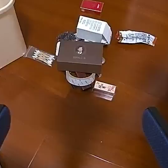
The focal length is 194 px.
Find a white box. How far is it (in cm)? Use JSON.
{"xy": [93, 29], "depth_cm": 59.5}
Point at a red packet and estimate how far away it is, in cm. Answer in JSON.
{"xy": [92, 6], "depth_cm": 77.3}
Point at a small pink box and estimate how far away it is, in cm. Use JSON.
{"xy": [104, 87], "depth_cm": 58.3}
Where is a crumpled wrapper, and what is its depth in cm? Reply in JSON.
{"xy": [136, 37], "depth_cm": 65.7}
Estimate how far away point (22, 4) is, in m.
0.819
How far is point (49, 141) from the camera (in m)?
0.529
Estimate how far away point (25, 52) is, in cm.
68.6
